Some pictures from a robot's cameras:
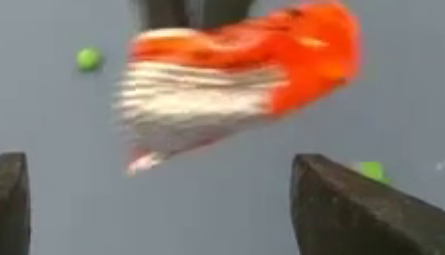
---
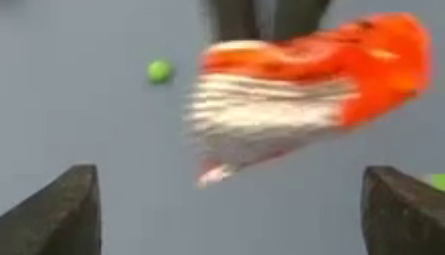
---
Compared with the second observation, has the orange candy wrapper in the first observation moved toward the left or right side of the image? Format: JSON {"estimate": "left"}
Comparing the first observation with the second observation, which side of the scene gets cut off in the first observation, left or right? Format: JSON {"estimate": "left"}
